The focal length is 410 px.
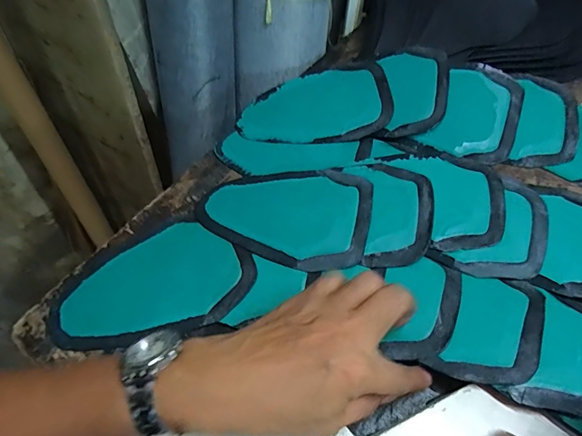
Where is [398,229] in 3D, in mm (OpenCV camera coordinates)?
(91, 10, 348)

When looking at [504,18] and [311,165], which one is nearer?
[311,165]

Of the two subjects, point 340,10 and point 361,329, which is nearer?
point 361,329

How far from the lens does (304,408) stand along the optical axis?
223mm

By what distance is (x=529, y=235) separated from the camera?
34.0cm

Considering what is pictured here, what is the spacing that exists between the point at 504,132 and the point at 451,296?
0.197 m

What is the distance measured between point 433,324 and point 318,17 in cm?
36.6

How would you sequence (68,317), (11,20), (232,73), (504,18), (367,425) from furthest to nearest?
(11,20), (232,73), (504,18), (68,317), (367,425)

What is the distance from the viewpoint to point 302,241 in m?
0.358

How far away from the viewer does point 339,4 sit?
1.809ft

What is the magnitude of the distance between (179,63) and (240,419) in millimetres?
416

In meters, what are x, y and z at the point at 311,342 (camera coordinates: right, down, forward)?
(0.012, 0.071, 0.234)

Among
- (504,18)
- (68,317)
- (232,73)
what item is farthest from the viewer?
(232,73)

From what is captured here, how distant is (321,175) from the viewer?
0.396 metres

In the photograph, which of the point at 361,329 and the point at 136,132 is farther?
the point at 136,132

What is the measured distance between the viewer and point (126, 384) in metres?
0.224

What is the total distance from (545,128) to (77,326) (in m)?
0.468

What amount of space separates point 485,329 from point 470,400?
50 mm

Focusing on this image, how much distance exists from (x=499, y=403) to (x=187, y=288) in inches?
9.59

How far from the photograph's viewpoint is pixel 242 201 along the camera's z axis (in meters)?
0.392

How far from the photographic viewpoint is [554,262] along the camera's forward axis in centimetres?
32.8

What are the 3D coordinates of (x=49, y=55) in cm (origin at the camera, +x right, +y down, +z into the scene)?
(-36.8, -24.8, 62.4)

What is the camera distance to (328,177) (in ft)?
1.285
